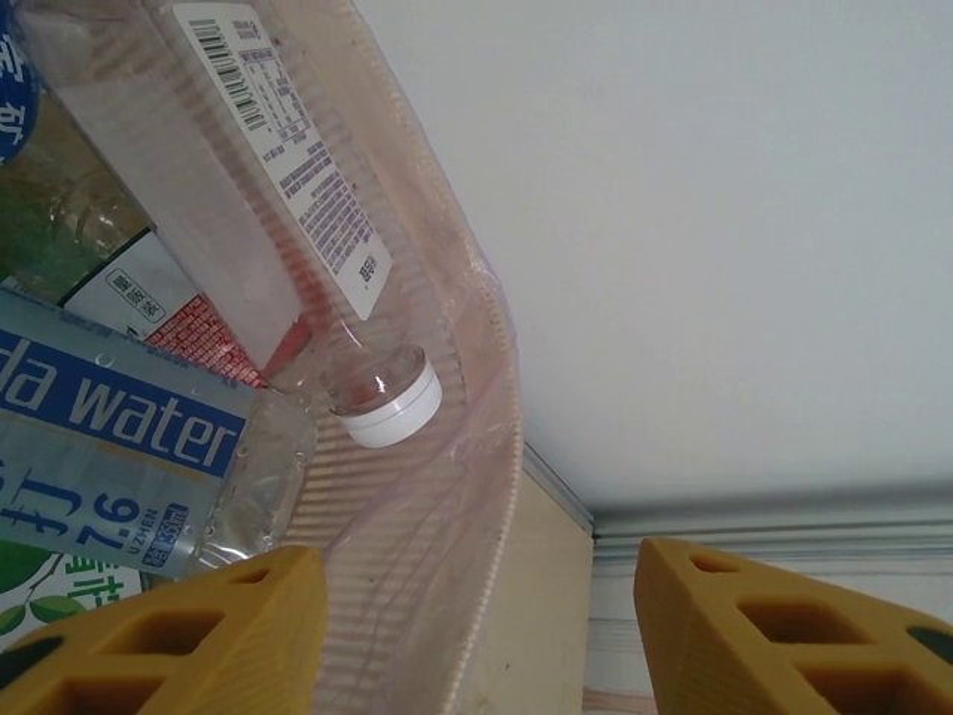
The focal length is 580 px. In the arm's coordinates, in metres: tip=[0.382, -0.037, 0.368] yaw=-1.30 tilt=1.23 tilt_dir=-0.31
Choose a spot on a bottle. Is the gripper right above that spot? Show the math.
Bottle: pixel (151, 462)
Where the gripper would land: (95, 587)
Error right in the image ≈ -0.008 m (measured in the arm's xy plane; from this camera angle, the point appears right of the landing spot)
Error up in the image ≈ 0.027 m
Image right, in the arm's axes = (cos(yaw), sin(yaw)) = (cos(-1.30), sin(-1.30)) = (0.267, -0.964)
Image up, in the arm's axes = (-sin(yaw), cos(yaw)) = (0.964, 0.267)
Move = error right × image right + error up × image up = -0.008 × (0.267, -0.964) + 0.027 × (0.964, 0.267) = (0.024, 0.015) m
New position = tip + move = (0.382, -0.037) + (0.024, 0.015) = (0.406, -0.022) m
Distance to move = √(0.024² + 0.015²) = 0.028 m
Lined up (within 0.02 m)? 0.028 ≥ 0.02, so no
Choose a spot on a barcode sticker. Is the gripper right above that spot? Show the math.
Barcode sticker: pixel (230, 40)
Where the gripper would land: (95, 587)
Error right in the image ≈ -0.031 m (measured in the arm's xy plane; from this camera angle, the point appears right of the landing spot)
Error up in the image ≈ 0.140 m
Image right, in the arm's axes = (cos(yaw), sin(yaw)) = (cos(-1.30), sin(-1.30)) = (0.267, -0.964)
Image up, in the arm's axes = (-sin(yaw), cos(yaw)) = (0.964, 0.267)
Move = error right × image right + error up × image up = -0.031 × (0.267, -0.964) + 0.140 × (0.964, 0.267) = (0.127, 0.067) m
New position = tip + move = (0.382, -0.037) + (0.127, 0.067) = (0.509, 0.030) m
Distance to move = √(0.127² + 0.067²) = 0.144 m
Lined up (within 0.02 m)? 0.144 ≥ 0.02, so no
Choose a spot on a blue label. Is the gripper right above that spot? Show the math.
Blue label: pixel (64, 391)
Where the gripper would land: (95, 587)
Error right in the image ≈ -0.029 m
Error up in the image ≈ 0.040 m
Image right, in the arm's axes = (cos(yaw), sin(yaw)) = (cos(-1.30), sin(-1.30)) = (0.267, -0.964)
Image up, in the arm's axes = (-sin(yaw), cos(yaw)) = (0.964, 0.267)
Move = error right × image right + error up × image up = -0.029 × (0.267, -0.964) + 0.040 × (0.964, 0.267) = (0.031, 0.039) m
New position = tip + move = (0.382, -0.037) + (0.031, 0.039) = (0.413, 0.002) m
Distance to move = √(0.031² + 0.039²) = 0.050 m
Lined up (within 0.02 m)? 0.050 ≥ 0.02, so no
